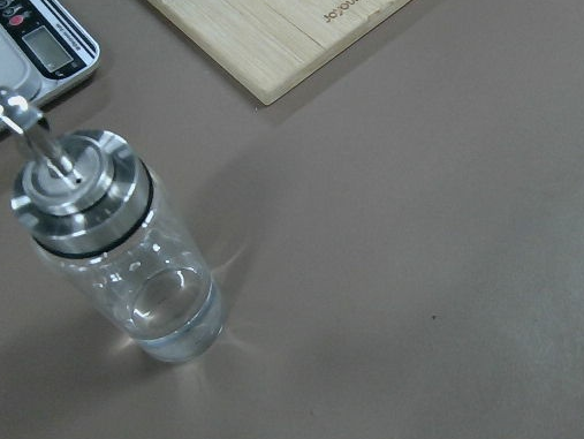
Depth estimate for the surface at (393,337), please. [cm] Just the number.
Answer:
33.4
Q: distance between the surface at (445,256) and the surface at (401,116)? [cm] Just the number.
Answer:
11.8
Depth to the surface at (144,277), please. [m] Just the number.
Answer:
0.238
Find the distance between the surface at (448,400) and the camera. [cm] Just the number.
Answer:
31.4
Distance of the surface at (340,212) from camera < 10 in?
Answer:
nope
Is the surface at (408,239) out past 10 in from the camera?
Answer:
yep
